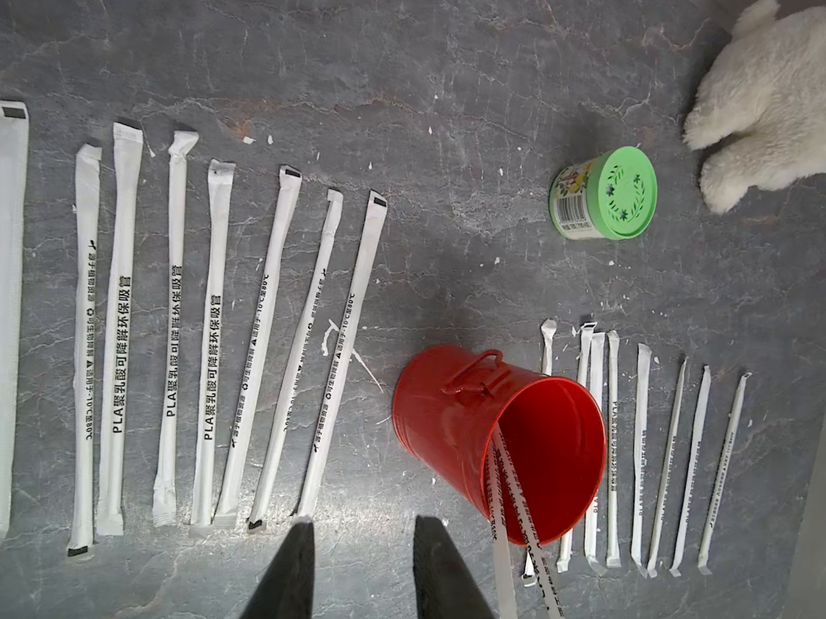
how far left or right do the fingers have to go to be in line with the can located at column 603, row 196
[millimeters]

For the fingers to line up with the can located at column 603, row 196, the hand should shift 185 millimeters right.

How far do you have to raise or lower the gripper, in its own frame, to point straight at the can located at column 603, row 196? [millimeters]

The gripper's vertical error to the can located at column 603, row 196, expressed in its own frame, is 26 millimeters up.

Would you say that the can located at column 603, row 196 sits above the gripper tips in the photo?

Yes.

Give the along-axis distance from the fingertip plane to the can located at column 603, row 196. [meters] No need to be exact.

Depth-wise, along the approach, the can located at column 603, row 196 lies in front of the fingers by 0.26 meters.

